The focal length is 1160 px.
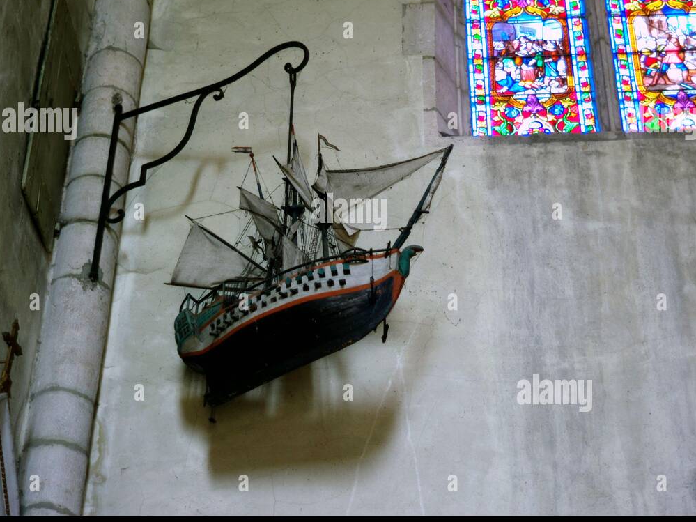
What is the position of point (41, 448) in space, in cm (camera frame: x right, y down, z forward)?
(-127, 78, 481)

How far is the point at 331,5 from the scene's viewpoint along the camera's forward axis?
628 centimetres

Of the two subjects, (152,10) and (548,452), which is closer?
(548,452)

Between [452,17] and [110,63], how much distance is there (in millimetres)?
1889

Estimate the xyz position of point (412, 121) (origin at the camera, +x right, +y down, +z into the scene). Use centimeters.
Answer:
(33, -71, 585)

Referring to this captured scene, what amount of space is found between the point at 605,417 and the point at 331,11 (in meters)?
2.68

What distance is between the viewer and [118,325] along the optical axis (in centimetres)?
533

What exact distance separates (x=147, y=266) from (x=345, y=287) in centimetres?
139

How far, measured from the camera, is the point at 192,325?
487 centimetres

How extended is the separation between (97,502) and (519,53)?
3279mm

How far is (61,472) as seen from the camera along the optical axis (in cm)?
477

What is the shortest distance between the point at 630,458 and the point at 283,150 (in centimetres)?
223

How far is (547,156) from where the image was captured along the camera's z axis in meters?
5.69

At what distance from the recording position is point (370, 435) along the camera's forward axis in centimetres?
498

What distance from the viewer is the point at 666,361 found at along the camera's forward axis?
16.8 feet

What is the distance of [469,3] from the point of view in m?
6.56

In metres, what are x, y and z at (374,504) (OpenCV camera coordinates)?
(0.11, 1.01, 4.82)

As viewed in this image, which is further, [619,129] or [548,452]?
[619,129]

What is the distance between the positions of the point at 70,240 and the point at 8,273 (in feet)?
1.97

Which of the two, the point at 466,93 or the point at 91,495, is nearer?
the point at 91,495

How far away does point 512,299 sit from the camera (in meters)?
5.30
